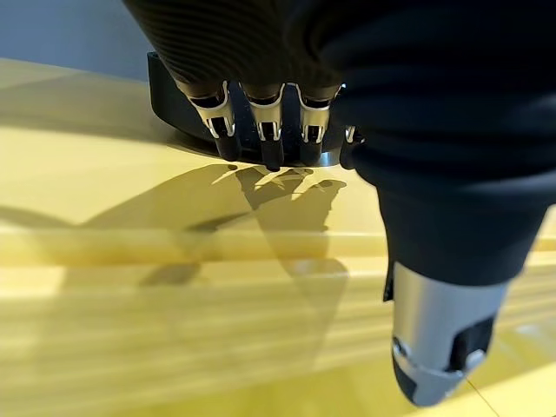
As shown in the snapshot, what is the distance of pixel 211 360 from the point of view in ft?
0.36

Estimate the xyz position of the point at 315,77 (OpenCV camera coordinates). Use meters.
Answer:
(0.010, -0.045, 0.084)

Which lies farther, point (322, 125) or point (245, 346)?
point (322, 125)

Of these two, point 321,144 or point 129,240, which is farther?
point 321,144

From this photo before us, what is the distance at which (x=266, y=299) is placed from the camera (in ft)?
0.33

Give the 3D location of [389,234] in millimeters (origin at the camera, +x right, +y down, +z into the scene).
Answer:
(25, 2, 65)

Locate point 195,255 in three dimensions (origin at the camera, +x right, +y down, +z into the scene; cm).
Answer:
(-3.4, 1.2, 10.4)

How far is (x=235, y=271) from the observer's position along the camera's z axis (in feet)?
0.31

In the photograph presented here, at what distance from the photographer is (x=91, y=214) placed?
0.11m

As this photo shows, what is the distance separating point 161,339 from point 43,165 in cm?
11.3

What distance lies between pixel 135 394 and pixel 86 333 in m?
0.04

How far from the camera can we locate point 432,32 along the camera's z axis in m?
0.04

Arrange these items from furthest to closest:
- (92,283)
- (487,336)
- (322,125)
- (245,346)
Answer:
1. (322,125)
2. (245,346)
3. (92,283)
4. (487,336)

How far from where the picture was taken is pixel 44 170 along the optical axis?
13.3cm

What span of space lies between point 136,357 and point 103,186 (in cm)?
8.0

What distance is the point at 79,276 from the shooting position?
84mm

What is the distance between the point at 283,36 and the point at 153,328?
0.311ft

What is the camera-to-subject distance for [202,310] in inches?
3.73

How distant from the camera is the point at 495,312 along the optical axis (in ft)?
0.20

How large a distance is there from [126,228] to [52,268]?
0.02 m

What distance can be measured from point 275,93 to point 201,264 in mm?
88

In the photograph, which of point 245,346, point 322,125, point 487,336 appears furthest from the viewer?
point 322,125

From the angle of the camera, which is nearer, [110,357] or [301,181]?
[110,357]
